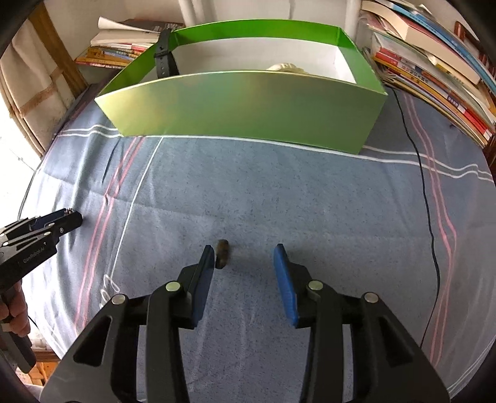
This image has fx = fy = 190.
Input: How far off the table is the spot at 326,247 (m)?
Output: 0.000 m
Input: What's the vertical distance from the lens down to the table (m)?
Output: 0.134 m
